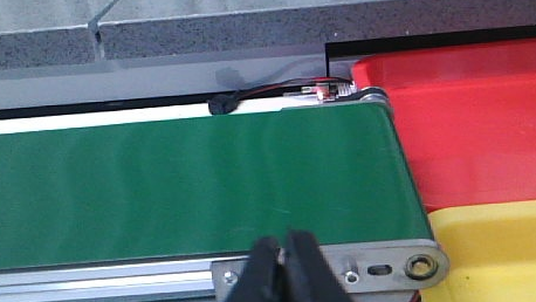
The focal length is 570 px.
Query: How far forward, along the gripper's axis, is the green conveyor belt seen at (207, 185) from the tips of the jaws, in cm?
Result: 20.9 cm
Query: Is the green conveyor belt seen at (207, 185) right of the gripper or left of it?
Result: Left
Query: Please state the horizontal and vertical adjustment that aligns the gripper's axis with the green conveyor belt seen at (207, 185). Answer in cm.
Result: Left 4.7 cm, down 8.4 cm
